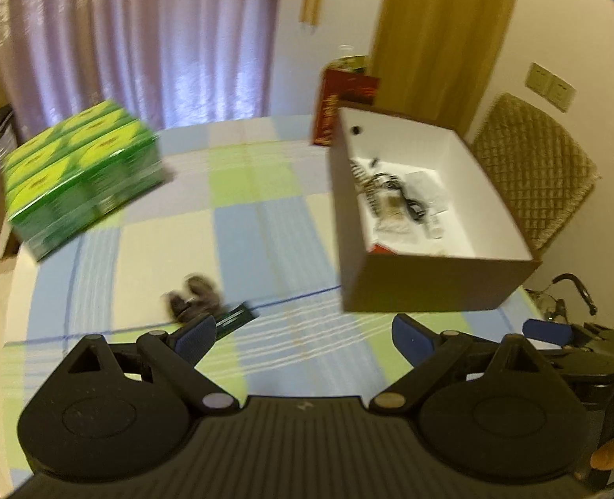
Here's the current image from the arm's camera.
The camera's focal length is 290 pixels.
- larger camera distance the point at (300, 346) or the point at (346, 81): The point at (346, 81)
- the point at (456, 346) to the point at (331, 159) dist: 17.9 in
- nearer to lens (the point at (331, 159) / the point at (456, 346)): The point at (456, 346)
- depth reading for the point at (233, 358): 11.5 in
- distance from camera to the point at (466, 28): 22.1 in
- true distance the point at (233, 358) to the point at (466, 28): 37.7 in
